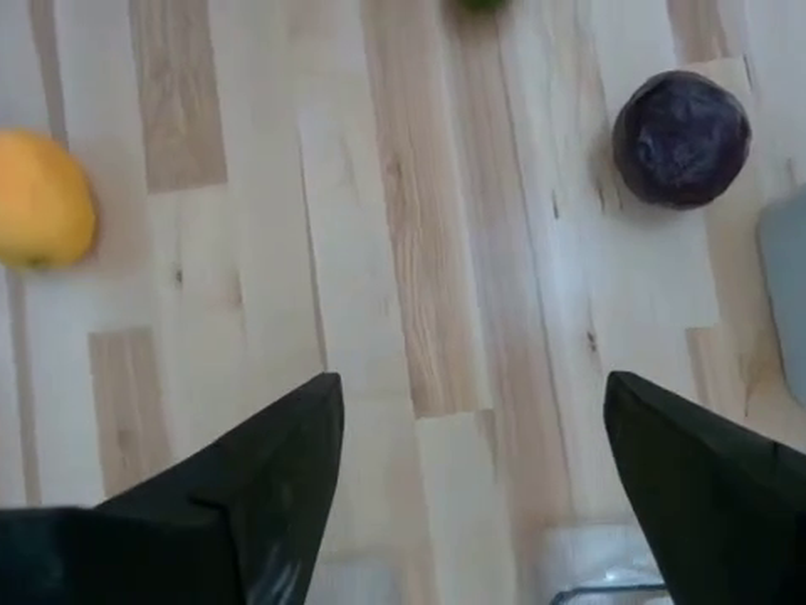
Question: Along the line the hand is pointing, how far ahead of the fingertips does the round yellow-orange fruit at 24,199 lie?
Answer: About 16.7 centimeters, forward only.

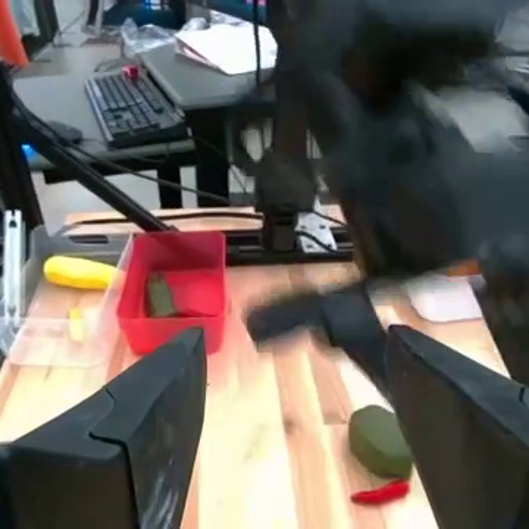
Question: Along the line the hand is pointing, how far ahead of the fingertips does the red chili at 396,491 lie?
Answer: About 24.0 centimeters, forward only.

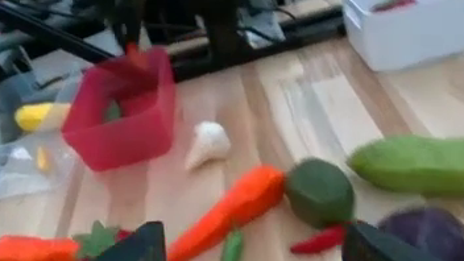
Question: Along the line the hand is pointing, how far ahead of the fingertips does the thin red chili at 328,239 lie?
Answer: About 21.8 centimeters, forward only.

